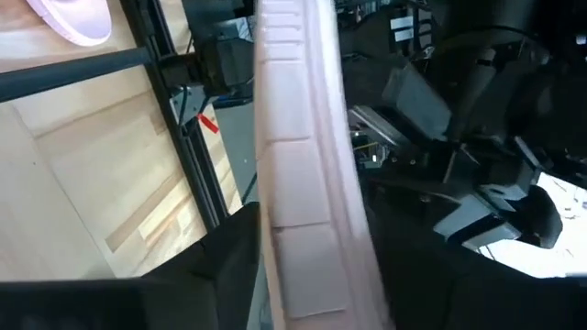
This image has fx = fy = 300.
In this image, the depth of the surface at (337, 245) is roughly 8 cm.
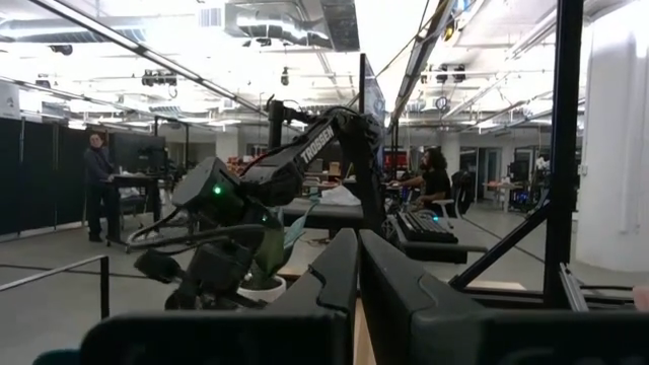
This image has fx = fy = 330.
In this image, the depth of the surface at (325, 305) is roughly 6 cm.
